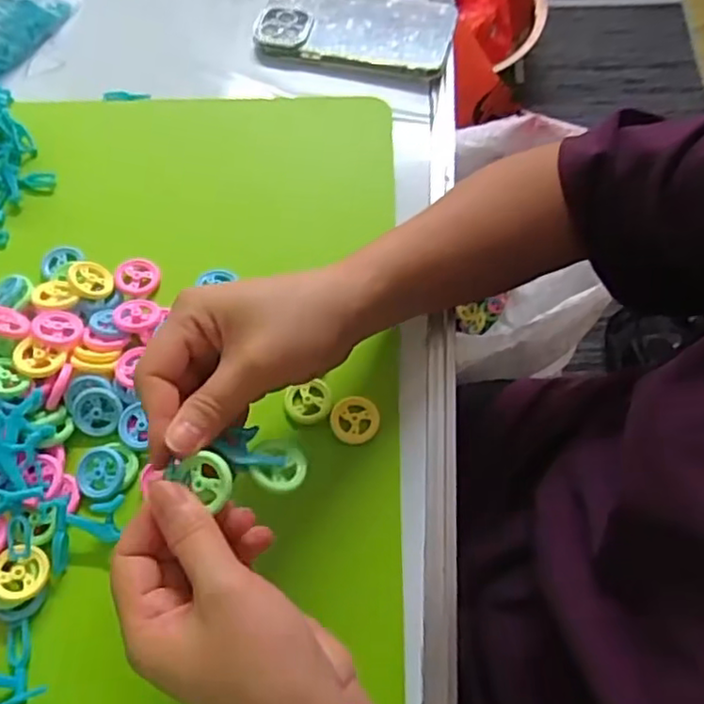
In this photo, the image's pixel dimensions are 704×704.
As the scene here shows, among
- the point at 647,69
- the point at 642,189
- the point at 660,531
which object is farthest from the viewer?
the point at 647,69

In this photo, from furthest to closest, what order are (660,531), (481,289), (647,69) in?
(647,69)
(481,289)
(660,531)

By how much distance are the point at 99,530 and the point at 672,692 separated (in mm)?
296

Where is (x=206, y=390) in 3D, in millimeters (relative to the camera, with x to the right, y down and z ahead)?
(-69, 18, 310)

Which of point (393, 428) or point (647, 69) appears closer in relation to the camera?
point (393, 428)

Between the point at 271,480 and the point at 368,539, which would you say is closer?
the point at 271,480

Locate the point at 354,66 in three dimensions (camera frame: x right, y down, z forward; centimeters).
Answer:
(0.2, -23.1, 52.8)

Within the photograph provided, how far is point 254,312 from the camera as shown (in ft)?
1.050

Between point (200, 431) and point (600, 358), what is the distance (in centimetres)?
75.3

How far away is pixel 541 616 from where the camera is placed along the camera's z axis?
1.343 feet

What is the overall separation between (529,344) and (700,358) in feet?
0.905

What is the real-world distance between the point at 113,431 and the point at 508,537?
0.271 metres

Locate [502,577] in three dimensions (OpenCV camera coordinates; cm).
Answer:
(10.1, 15.1, 43.8)

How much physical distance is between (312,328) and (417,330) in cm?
12.3

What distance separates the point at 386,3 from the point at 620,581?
1.570ft

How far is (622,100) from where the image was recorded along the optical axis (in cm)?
111.8

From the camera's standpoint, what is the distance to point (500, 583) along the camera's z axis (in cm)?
43.6

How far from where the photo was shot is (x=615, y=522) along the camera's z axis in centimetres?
33.6

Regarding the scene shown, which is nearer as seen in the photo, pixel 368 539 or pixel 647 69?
pixel 368 539

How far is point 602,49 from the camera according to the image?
45.60 inches

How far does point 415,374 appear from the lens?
0.426m

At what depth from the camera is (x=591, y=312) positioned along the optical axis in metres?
0.619

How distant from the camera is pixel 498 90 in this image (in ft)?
3.106
